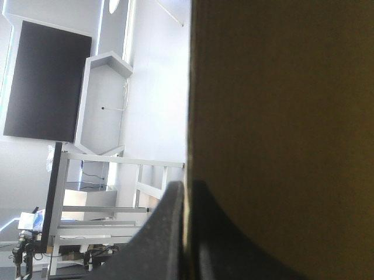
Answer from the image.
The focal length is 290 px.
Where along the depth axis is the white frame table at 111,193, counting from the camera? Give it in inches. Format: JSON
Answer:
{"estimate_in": 203.3}
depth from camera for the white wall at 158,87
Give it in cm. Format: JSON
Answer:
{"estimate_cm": 367.6}
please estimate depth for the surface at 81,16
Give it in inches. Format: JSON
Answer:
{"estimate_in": 214.9}
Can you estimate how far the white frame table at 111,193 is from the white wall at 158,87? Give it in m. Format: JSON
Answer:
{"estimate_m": 2.455}
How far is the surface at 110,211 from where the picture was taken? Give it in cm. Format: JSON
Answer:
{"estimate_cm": 344.6}
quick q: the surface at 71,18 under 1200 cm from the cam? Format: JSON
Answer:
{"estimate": true}
